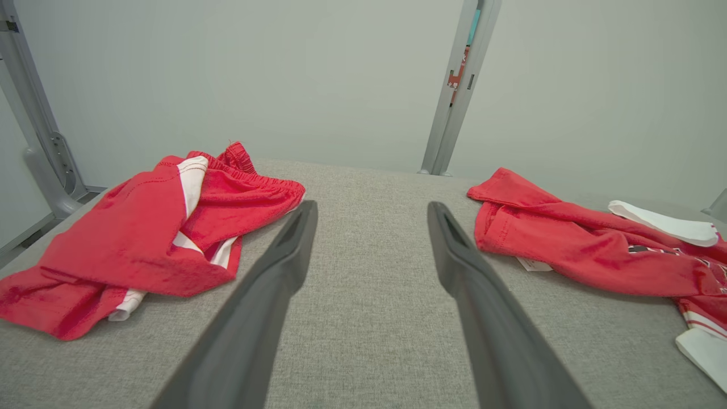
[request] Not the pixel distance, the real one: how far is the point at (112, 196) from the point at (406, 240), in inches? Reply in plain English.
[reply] Straight-line distance, the point at (112, 196) to the point at (406, 240): 11.0 in.
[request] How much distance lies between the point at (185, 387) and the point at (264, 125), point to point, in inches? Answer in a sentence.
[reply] As the crow flies, the point at (185, 387) to the point at (264, 125) is 27.8 in.
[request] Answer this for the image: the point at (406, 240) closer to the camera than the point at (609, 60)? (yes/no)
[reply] yes
